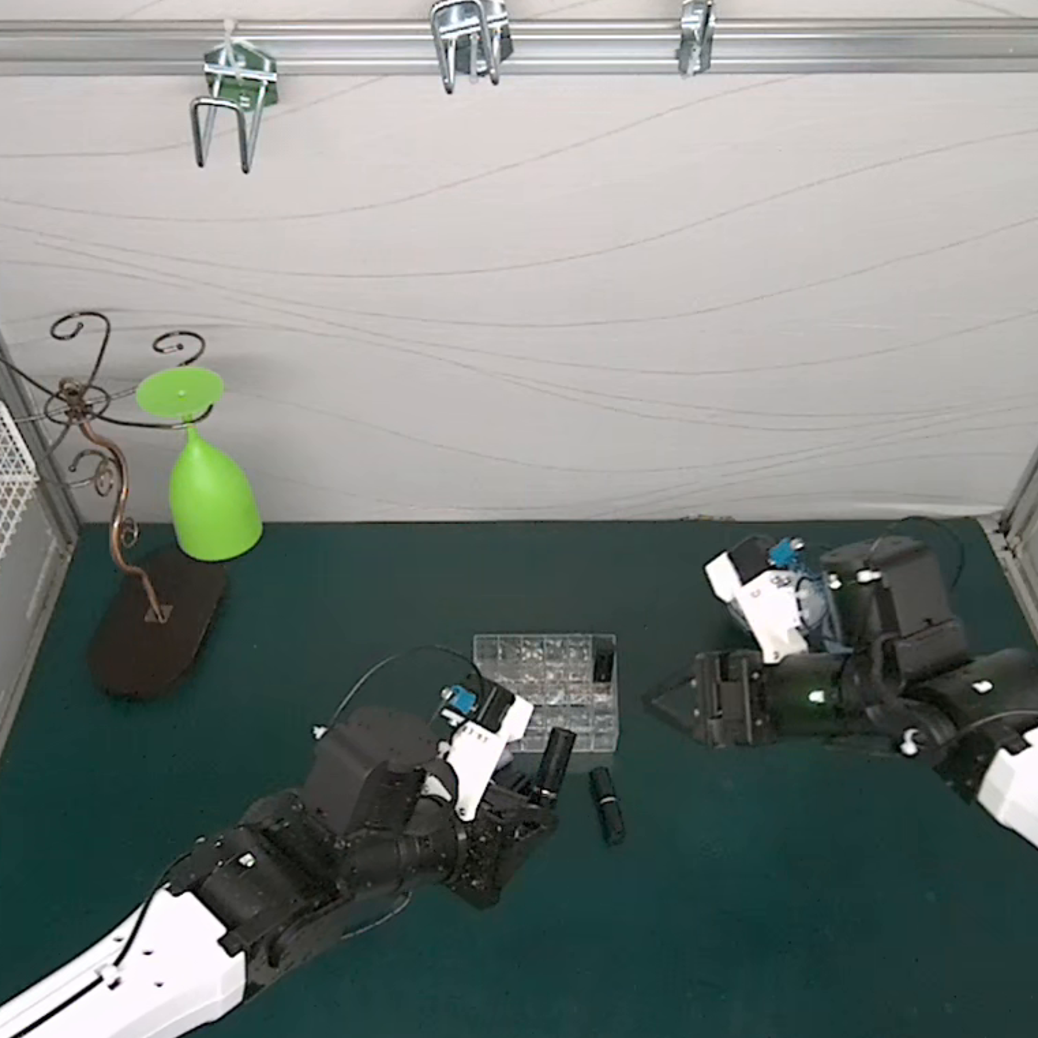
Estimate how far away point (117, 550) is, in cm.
100.6
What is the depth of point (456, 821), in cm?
66.3
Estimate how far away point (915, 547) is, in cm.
60.9
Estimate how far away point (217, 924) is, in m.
0.53
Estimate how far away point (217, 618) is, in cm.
112.8
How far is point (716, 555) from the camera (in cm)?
72.9
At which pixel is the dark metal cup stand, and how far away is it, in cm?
(149, 643), 110.1 cm
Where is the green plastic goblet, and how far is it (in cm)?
(216, 517), 94.4 cm
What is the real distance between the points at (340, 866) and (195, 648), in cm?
58.6
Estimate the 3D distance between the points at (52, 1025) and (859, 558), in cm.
50.9
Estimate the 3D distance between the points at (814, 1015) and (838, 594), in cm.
44.0
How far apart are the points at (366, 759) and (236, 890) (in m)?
0.10
